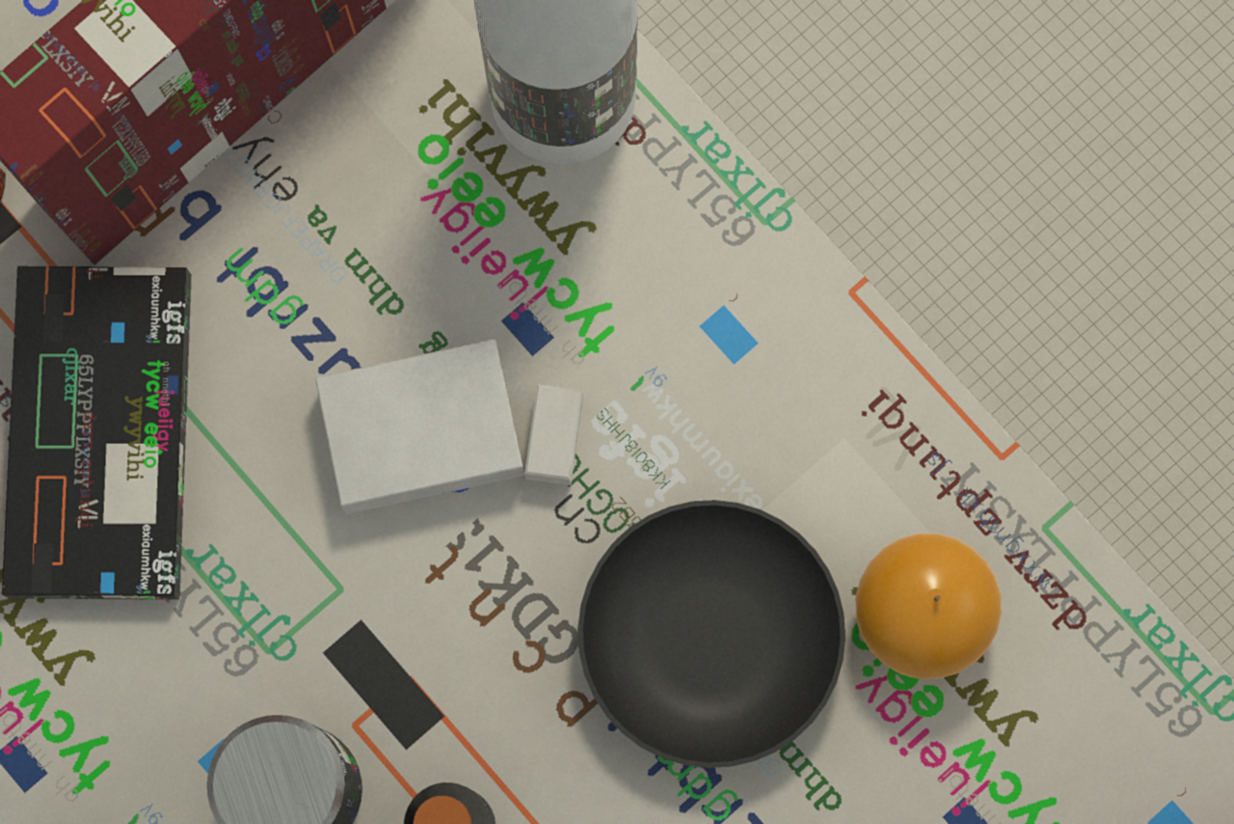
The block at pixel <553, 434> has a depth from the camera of 5.0 ft.
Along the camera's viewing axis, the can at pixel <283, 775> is 4.7 ft out.
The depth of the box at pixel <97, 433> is 5.1 ft.
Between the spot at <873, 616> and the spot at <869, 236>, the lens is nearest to the spot at <873, 616>.
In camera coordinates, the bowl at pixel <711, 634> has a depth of 5.1 ft.
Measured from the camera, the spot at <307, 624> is 5.1 ft away.
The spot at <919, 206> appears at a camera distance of 7.8 ft.
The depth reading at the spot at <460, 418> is 5.0 ft.
